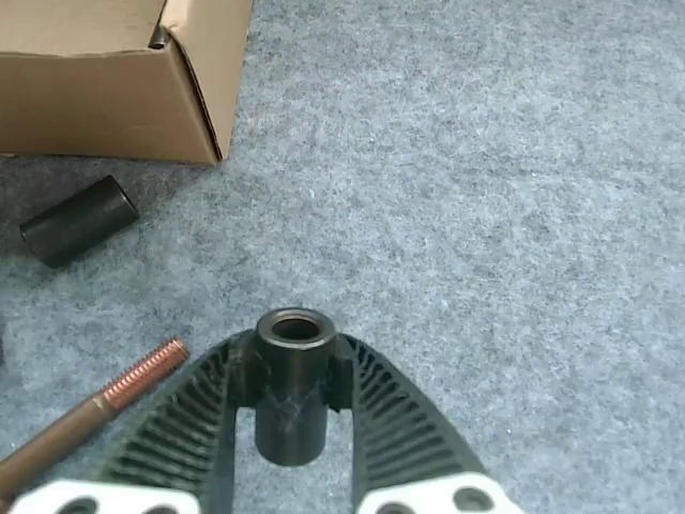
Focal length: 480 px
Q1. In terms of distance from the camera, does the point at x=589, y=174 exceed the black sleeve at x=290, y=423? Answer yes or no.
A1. yes

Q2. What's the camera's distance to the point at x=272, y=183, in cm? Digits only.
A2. 18.4

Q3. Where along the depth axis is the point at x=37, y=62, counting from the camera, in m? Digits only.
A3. 0.128

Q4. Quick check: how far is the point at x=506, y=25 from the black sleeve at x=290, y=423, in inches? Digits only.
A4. 7.7

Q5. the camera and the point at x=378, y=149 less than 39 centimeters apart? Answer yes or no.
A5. yes

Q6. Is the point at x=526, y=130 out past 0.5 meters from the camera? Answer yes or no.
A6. no

